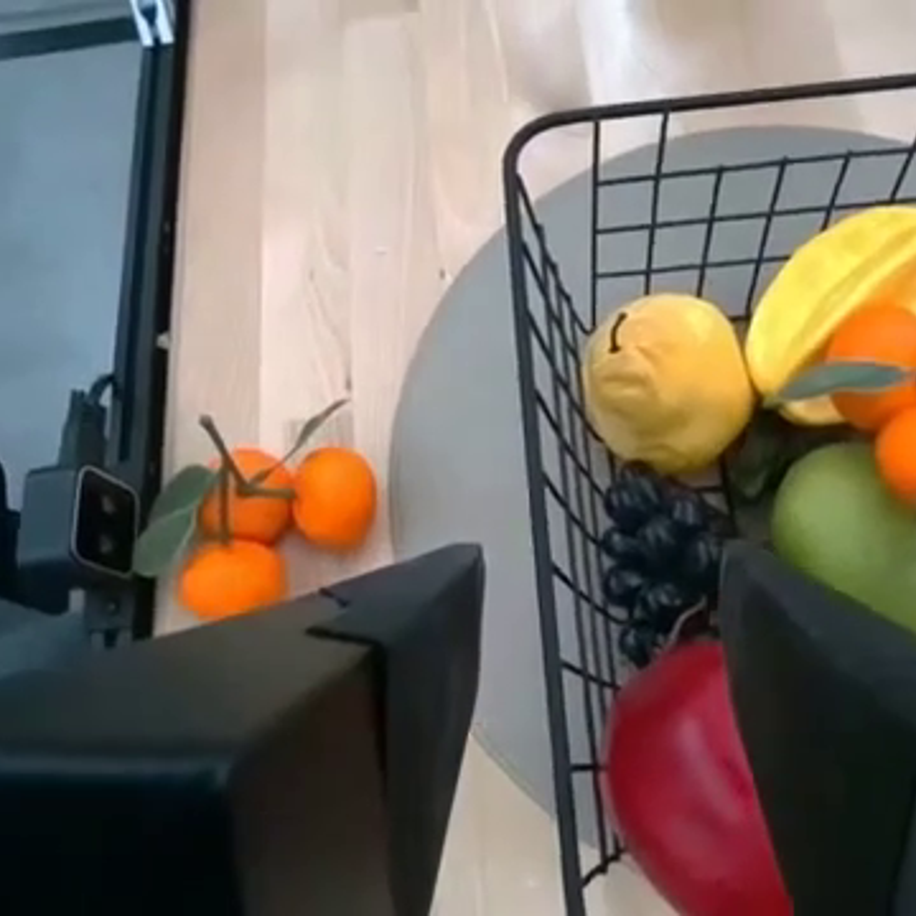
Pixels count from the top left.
Q: Subtracting the camera distance of the red apple from that of the yellow lemon, is the result positive or negative?
A: Positive
Q: Suppose someone pokes the green pear so it slides left in the picture; does it go toward the centre or away from the centre of the frame?
A: Toward the centre
Q: If the image is rotated 180 degrees, which side of the red apple does the green pear end up on: right or left?
A: Left
Q: Ignoring the half of the frame that the starfruit is missing from, which half remains to look at, right or left?
A: Right
Q: If the image were flipped so that up becomes down, which side of the yellow lemon would the starfruit be on, left or right?
A: Right
